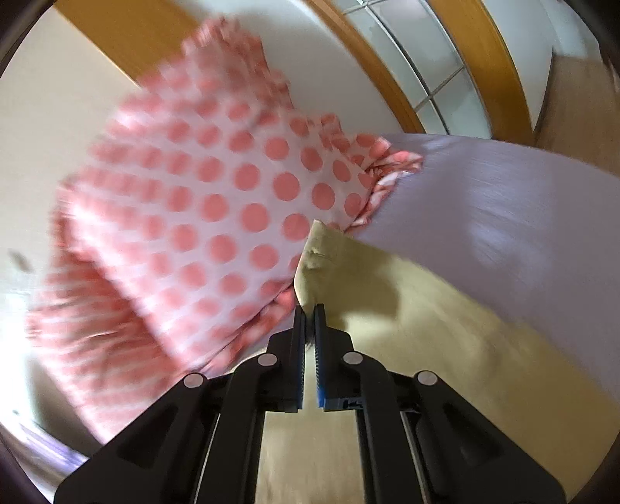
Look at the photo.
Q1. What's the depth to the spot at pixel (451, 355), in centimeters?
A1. 11.1cm

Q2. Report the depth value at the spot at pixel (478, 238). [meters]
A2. 0.142m

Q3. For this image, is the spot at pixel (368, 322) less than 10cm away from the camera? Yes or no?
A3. no

